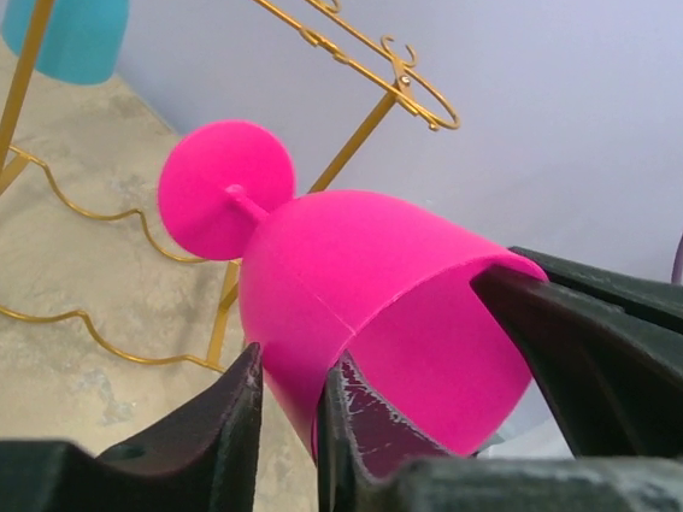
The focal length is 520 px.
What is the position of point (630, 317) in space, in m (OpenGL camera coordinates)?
(0.073, -0.016, -0.132)

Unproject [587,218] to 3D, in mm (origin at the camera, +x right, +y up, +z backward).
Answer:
(291, 44, -621)

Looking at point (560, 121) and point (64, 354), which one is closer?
point (64, 354)

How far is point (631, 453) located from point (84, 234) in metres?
0.532

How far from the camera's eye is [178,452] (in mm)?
73

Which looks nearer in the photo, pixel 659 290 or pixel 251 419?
pixel 251 419

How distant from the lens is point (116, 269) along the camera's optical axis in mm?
532

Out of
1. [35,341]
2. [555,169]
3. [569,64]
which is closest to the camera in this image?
[35,341]

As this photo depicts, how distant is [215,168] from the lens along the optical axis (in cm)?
22.7

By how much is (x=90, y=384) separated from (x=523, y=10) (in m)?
0.572

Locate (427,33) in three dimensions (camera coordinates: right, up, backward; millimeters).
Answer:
(99, 259, -607)

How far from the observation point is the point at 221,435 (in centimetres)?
8.2

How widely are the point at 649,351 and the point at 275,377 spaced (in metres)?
0.092

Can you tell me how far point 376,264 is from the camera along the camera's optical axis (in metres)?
0.131

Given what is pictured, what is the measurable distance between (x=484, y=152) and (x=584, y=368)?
52.4 centimetres

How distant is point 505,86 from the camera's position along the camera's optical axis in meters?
0.598

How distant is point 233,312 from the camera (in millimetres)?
595

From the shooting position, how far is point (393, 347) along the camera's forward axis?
18.5cm

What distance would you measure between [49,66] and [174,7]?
385 millimetres

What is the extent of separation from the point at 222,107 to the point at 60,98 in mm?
212

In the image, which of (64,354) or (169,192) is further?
(64,354)

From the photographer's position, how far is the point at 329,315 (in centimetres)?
12.5

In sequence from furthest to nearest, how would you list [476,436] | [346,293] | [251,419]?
[476,436]
[346,293]
[251,419]
